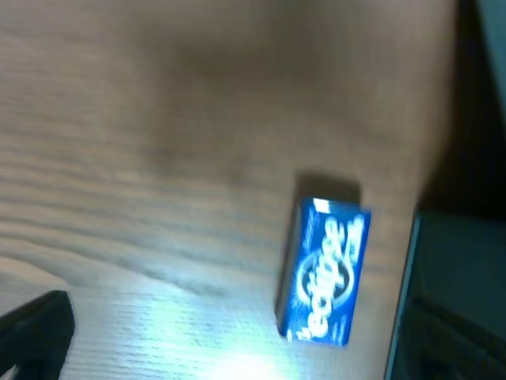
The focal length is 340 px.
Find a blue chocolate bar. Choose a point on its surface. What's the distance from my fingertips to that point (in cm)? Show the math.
Where the fingertips would meet: pixel (230, 311), depth ≈ 9.5 cm
Blue chocolate bar: pixel (316, 307), depth ≈ 18.3 cm
Ahead = object depth − fingertip depth = 18.3 − 9.5 = 8.8 cm
Right of the fingertips ≈ 4.6 cm
Down from the fingertips ≈ 2.9 cm
Distance = √(ahead² + right² + down²) = √(8.8² + 4.6² + 2.9²) = 10.3 cm
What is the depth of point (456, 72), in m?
0.202
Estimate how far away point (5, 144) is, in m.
0.197
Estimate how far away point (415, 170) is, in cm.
20.4
